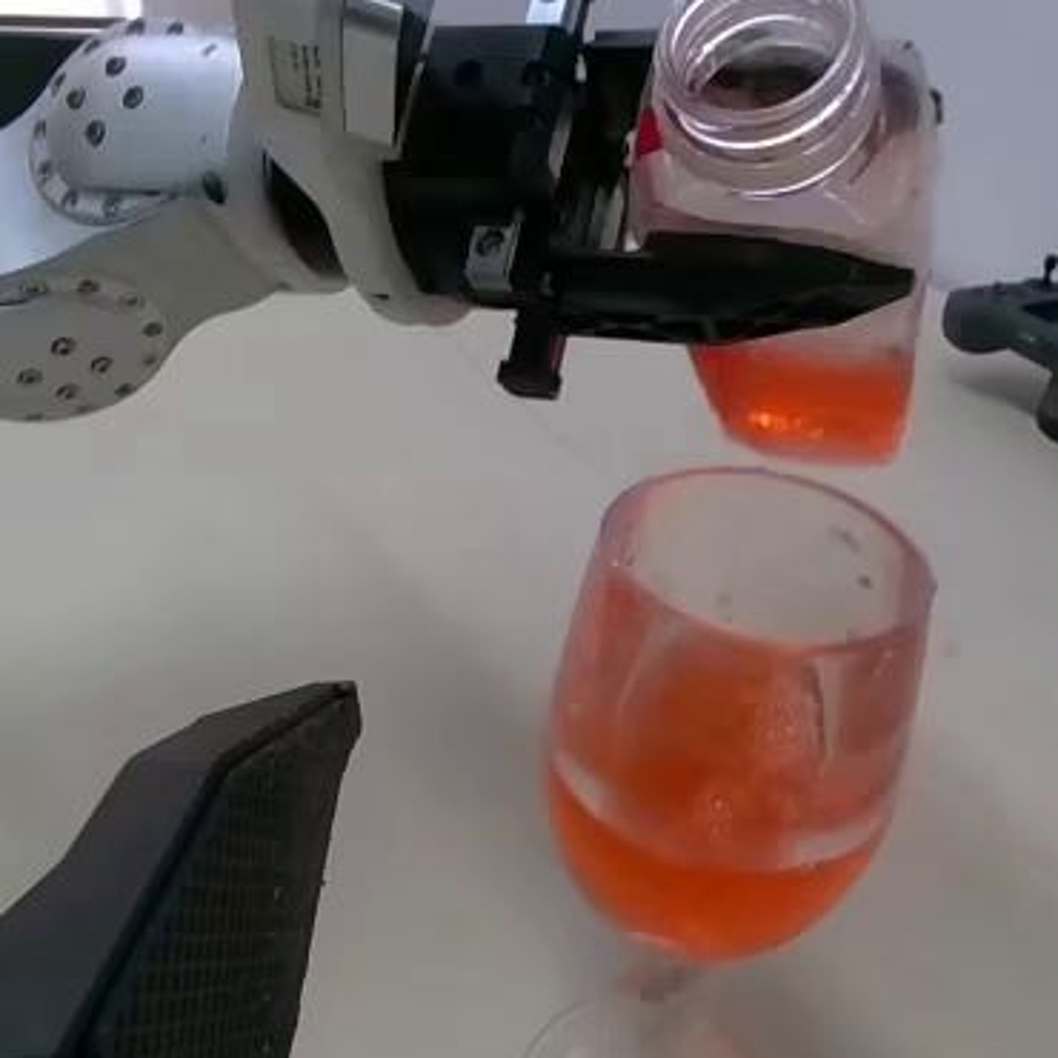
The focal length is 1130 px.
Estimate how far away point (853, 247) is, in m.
0.223
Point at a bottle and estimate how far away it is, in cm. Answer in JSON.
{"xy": [790, 127], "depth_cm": 21.0}
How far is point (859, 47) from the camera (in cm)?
20.6
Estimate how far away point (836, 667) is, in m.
0.190
